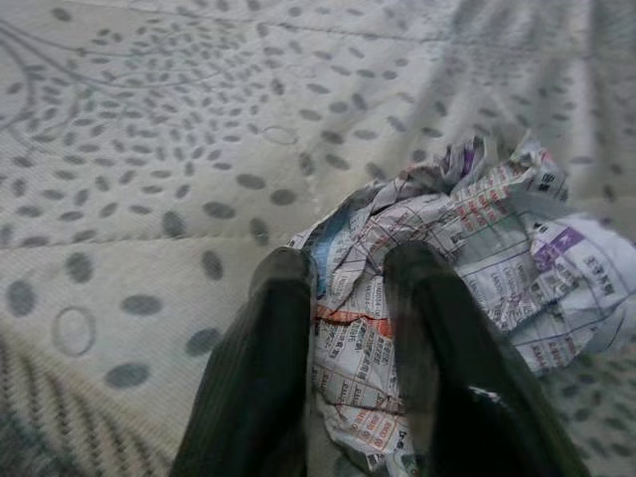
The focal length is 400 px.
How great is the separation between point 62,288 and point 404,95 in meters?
0.134

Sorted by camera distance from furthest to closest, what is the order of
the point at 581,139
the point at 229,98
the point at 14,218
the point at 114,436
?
the point at 581,139
the point at 229,98
the point at 14,218
the point at 114,436

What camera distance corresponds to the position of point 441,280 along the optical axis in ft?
0.257

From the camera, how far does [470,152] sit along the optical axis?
122 mm

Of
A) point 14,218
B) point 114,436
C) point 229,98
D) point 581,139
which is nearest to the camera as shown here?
point 114,436

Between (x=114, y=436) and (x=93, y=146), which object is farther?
(x=93, y=146)

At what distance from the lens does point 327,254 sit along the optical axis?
0.363 ft

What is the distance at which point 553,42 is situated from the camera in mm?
227

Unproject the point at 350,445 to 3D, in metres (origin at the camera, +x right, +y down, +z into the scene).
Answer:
(0.007, 0.044, 0.084)

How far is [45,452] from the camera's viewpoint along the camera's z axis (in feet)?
0.241

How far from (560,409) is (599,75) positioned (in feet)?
0.665

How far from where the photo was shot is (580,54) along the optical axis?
227mm

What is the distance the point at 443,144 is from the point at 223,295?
94 millimetres

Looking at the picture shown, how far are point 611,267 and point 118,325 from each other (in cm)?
11.0

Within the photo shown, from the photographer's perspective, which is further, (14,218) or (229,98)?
(229,98)

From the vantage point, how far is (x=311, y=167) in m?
0.124

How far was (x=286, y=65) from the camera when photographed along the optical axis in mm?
154

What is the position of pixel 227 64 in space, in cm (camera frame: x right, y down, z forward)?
(-3.3, -6.3, 14.7)

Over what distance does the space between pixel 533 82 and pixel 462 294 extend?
164 millimetres

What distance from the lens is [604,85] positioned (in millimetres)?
211

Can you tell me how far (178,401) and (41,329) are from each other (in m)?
0.032

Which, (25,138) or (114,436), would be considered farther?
(25,138)

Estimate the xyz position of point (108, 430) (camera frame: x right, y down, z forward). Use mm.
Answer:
(-39, 37, 76)
